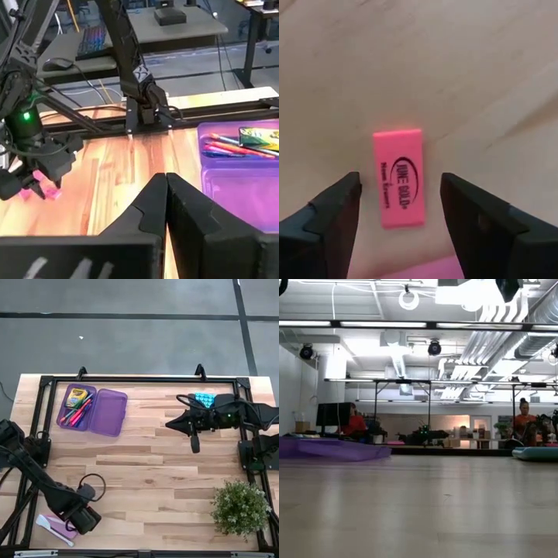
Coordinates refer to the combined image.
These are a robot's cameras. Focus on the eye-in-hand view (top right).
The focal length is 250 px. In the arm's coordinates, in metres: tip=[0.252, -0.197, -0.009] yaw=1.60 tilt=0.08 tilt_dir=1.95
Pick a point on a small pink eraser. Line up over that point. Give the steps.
Small pink eraser: at (400, 178)
Where the gripper would land: (405, 185)
Error right in the image ≈ -0.002 m
Error up in the image ≈ 0.003 m
Image right, in the arm's axes = (cos(yaw), sin(yaw)) = (cos(1.60), sin(1.60)) = (-0.029, 1.000)
Image up, in the arm's axes = (-sin(yaw), cos(yaw)) = (-1.000, -0.029)
Move = error right × image right + error up × image up = -0.002 × (-0.029, 1.000) + 0.003 × (-1.000, -0.029) = (-0.003, -0.002) m
Target = tip + move = (0.252, -0.197) + (-0.003, -0.002) = (0.249, -0.199) m
Length of the move = √((-0.003)² + (-0.002)²) = 0.004 m
Already lined up (within 0.02 m)? 0.004 < 0.02, so yes
